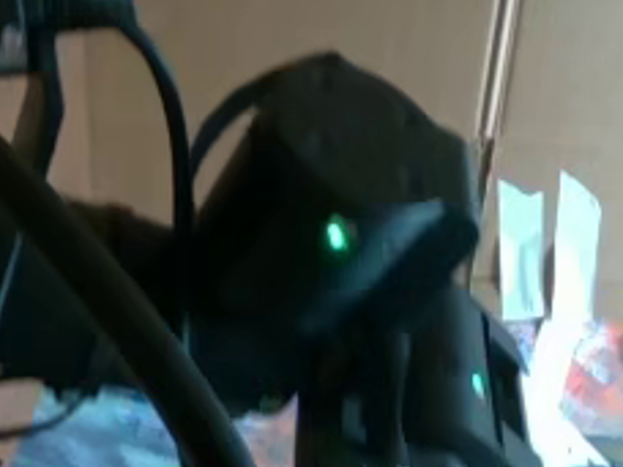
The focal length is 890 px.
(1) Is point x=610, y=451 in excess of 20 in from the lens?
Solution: Yes.
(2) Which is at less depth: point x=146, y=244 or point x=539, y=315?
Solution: Point x=146, y=244 is closest.
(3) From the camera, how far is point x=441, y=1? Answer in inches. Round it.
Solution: It's roughly 36 in from the lens.
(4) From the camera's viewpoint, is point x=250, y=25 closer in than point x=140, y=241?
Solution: No.
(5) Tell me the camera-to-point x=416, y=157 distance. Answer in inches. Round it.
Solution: Roughly 10 in from the viewpoint.
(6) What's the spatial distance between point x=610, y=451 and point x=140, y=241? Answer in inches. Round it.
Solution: That's roughly 42 in.
